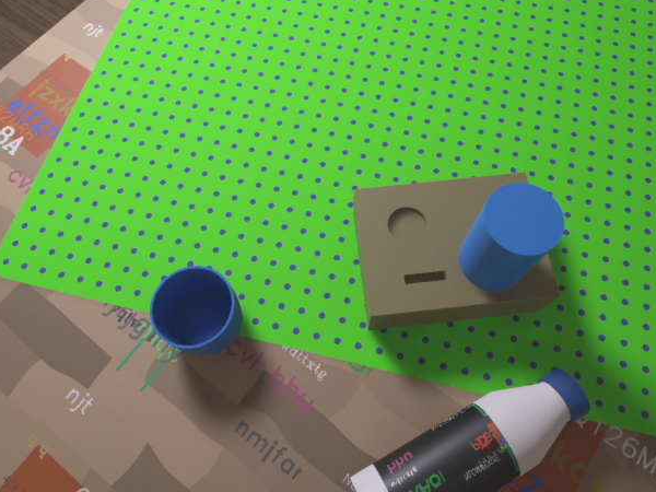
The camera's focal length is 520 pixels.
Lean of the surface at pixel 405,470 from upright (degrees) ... 57
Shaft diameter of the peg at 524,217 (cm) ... 4
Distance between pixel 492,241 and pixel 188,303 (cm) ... 21
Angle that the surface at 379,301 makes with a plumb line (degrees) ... 90
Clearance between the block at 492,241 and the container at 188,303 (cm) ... 8
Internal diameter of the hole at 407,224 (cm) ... 3
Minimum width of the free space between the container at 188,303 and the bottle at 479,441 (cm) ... 11
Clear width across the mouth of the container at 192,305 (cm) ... 5
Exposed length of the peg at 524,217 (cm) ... 7
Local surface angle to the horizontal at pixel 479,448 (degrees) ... 6
